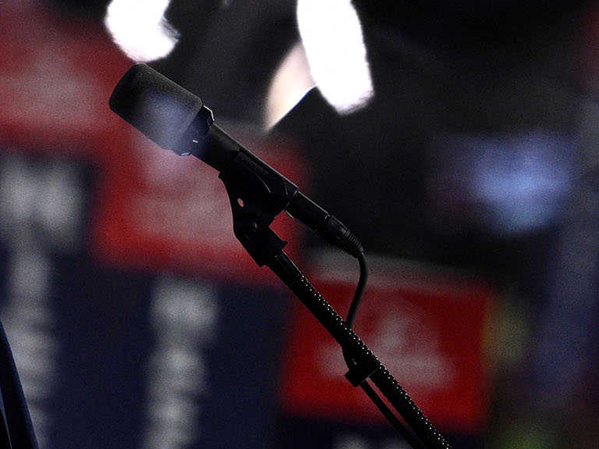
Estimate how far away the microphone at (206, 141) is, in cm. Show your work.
Opposite edges: (118, 81), (360, 243)
Actual size across the view ~ 20.0 cm
Size in the image = sqrt((360 - 118)**2 + (243 - 81)**2) = 291 px
Focal length ~ 7760 px
Depth = focal length * actual size / size in the image = 7760 * 20.0 / 291 = 533.3 cm
